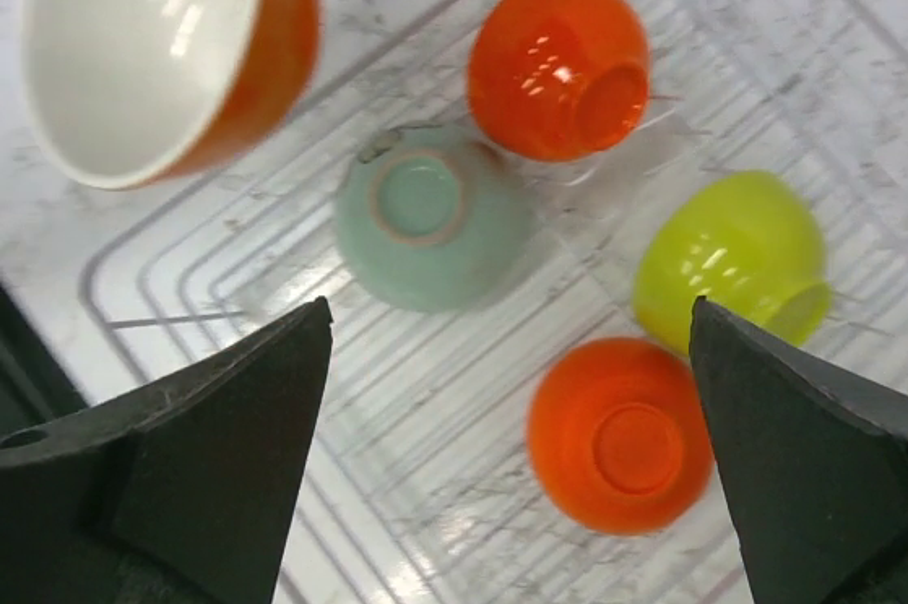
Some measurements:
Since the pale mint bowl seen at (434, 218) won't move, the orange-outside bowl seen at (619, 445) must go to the left in the image to meet it.
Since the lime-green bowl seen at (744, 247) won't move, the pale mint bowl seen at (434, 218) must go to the right in the image to meet it.
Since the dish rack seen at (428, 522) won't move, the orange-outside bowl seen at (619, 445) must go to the left in the image to meet it.
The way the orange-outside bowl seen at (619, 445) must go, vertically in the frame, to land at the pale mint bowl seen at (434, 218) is up.
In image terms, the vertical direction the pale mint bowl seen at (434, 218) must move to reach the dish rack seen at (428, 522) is down.
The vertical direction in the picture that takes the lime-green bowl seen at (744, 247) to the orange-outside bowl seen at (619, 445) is down.
